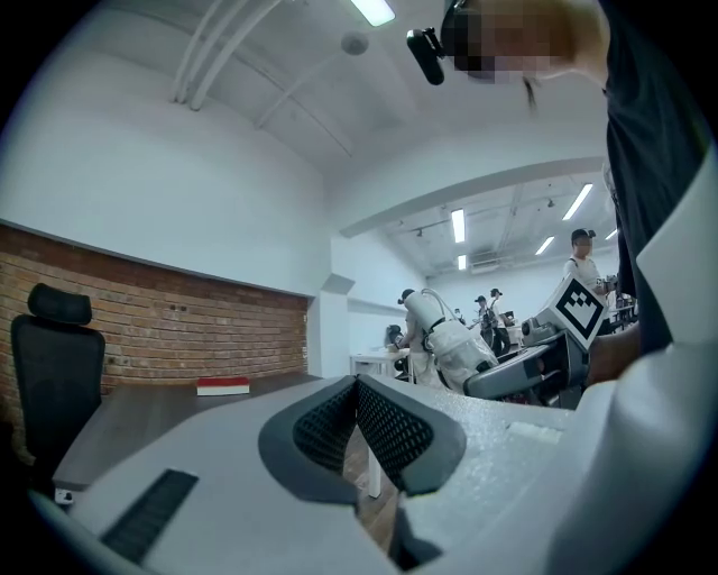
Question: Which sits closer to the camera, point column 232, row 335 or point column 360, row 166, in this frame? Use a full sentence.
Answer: Looking at point column 232, row 335 and point column 360, row 166, the camera sits closer to point column 232, row 335.

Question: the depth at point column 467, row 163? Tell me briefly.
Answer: Measured from the camera, point column 467, row 163 is 1.11m away.

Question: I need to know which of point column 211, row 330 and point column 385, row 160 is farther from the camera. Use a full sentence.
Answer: Between point column 211, row 330 and point column 385, row 160, the object deeper in the scene is point column 385, row 160.

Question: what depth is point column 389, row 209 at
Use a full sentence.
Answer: Looking through the camera, point column 389, row 209 is about 1.51m away.

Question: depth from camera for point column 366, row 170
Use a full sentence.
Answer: Seen from the camera, point column 366, row 170 lies at a depth of 1.71m.

